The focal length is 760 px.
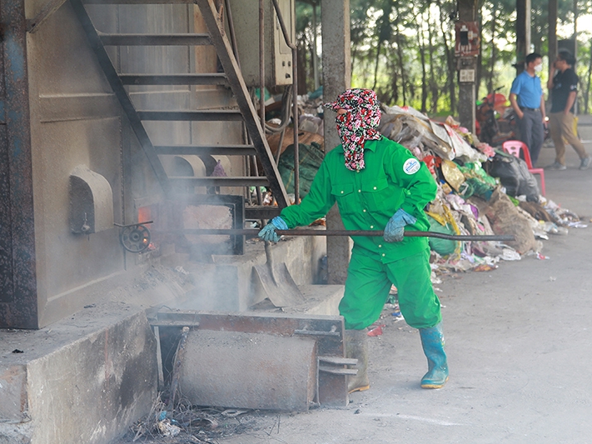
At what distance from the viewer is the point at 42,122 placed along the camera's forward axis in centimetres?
392

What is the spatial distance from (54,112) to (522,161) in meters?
8.02

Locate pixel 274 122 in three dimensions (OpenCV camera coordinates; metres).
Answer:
(-0.27, -1.26, 9.49)

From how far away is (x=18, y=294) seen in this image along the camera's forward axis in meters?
3.91

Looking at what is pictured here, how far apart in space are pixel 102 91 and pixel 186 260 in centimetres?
160

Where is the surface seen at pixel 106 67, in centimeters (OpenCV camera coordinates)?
(-116, -94, 460)

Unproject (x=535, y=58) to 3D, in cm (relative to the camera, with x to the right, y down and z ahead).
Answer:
(395, -269, 1247)

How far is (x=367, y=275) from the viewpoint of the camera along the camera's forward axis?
4592 millimetres

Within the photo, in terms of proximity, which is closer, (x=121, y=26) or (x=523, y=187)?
(x=121, y=26)

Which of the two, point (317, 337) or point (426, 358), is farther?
point (426, 358)

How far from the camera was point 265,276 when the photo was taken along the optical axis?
567 cm

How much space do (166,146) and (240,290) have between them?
1.18 metres

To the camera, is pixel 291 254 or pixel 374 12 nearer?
pixel 291 254

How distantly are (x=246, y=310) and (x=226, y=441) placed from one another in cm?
168

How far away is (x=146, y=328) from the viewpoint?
14.4 ft

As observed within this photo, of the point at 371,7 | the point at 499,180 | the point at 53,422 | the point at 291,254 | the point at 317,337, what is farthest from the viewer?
the point at 371,7

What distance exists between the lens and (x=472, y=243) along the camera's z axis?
8.55m

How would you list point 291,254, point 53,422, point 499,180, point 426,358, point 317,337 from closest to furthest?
1. point 53,422
2. point 317,337
3. point 426,358
4. point 291,254
5. point 499,180

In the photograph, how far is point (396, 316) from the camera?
252 inches

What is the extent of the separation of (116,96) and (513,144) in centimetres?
837

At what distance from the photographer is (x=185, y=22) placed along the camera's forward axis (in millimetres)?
5937

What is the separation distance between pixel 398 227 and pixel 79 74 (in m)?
2.02

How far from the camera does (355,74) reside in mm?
23197
